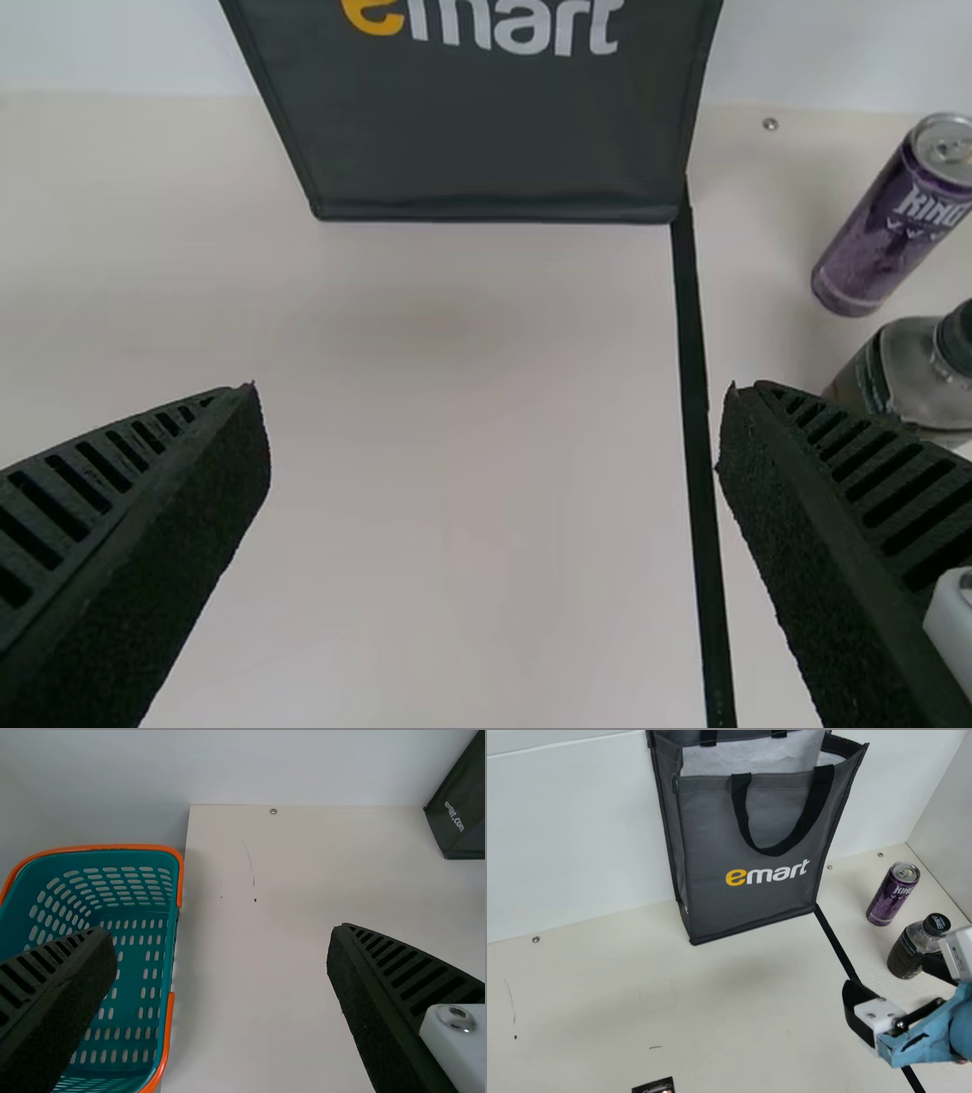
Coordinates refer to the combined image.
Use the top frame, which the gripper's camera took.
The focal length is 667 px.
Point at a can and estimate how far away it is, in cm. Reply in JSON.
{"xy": [905, 217], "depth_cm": 40.0}
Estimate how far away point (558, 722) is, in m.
0.383
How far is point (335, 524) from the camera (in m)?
0.430
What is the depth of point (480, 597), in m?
0.412
